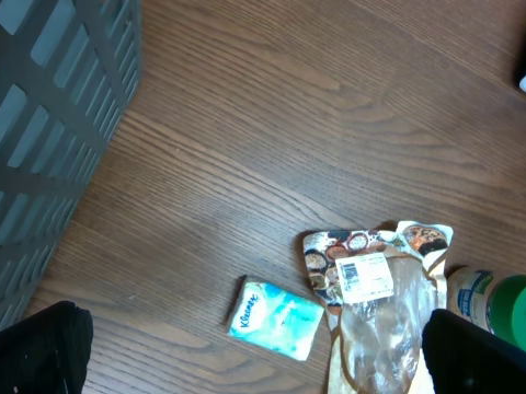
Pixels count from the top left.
**Horizontally in the camera view, the space between the green-lidded jar located at (518, 305) and the glossy teal tissue pack located at (275, 317) lies on which side of the glossy teal tissue pack located at (275, 317), right or left? Answer in JSON.**
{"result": "right"}

**If the arm was aimed at the green-lidded jar located at (518, 305) but stopped at the glossy teal tissue pack located at (275, 317), on which side of its target did it miss, left or right? Answer in JSON.**
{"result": "left"}

**Sorting the image centre and the grey slatted basket located at (22, 69) by x ascending, which comes first, the object or the centre? Answer in JSON.**
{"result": "the object"}

